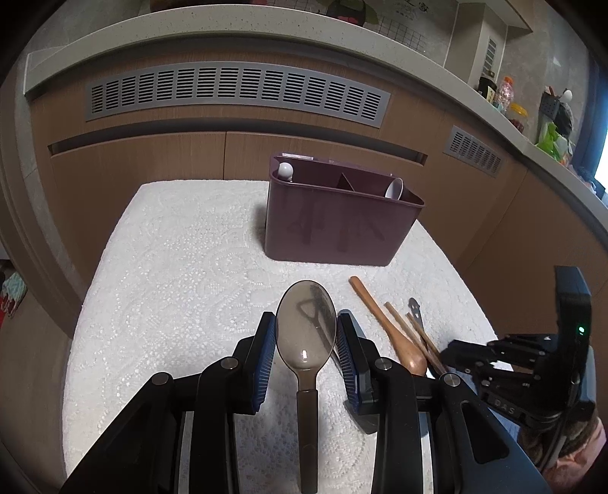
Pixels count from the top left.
Please tell me the depth of the spot at (479,318) as seen from the camera. Use centimeters.
Answer: 27.9
Depth of the smoky translucent spoon located at (306,331) from the viewer, in centimeters?
Answer: 12.1
How far does the camera sit from the spot at (164,176), in centimeters?
Answer: 37.7
How much distance separates the camera from the spot at (220,214), in centimeters?
Answer: 32.8
what's the real distance the smoky translucent spoon located at (306,331) to the maroon utensil holder located at (334,220)
Use centimeters.
Answer: 15.5
